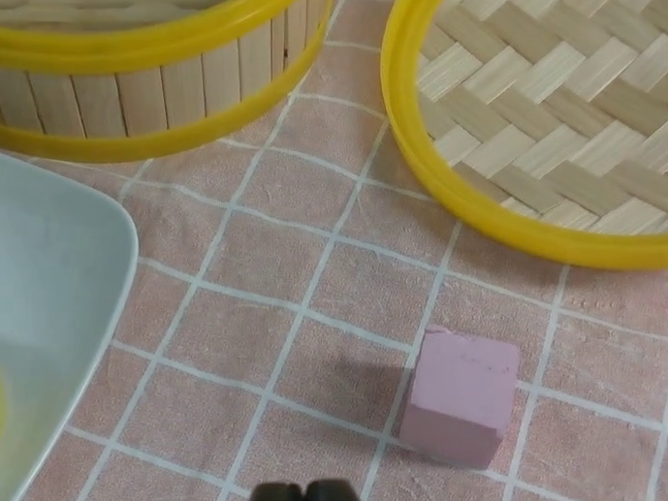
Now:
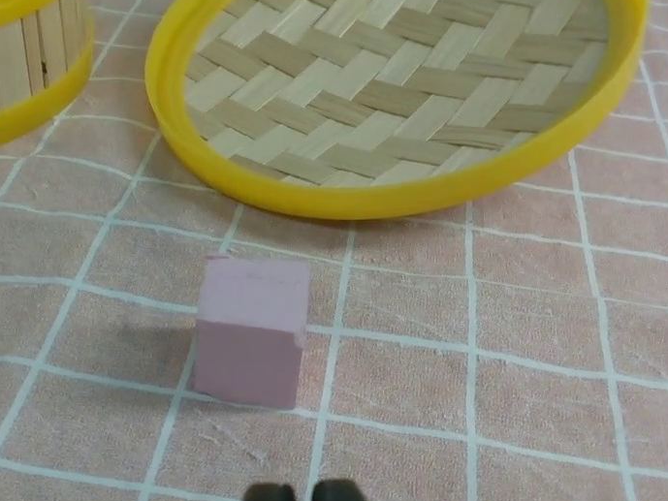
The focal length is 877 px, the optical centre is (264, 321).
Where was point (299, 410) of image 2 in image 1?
[489, 472]
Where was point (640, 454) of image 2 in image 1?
out of view
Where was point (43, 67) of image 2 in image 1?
[284, 53]
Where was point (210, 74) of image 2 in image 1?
[446, 51]
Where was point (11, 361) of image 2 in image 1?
[245, 388]
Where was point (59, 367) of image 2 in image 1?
[284, 398]
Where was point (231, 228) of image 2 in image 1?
[447, 252]
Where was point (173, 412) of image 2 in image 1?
[378, 457]
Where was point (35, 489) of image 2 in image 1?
out of view
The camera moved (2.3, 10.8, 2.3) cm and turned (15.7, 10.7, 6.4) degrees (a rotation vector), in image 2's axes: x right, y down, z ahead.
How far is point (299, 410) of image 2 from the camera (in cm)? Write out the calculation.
Match in image 1: (489, 472)
Lens distortion: small
Without the rotation = (489, 472) rotated by (-15.7, -10.7, -6.4) degrees = (362, 710)
Shift in y = 710 - 410 = 300 px
Pixels from centre = 710 - 321 = 389 px
Depth = (focal length × move down - pixels from centre × move ahead) / shift = (877 × 10.8 - 389 × 2.3) / 300 = (9471.6 - 894.7) / 300 = 8576.9 / 300 = 28.6 cm
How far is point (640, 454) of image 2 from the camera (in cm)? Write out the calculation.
Match in image 1: out of view, so can't triangulate
Depth ≈ 28.1 cm
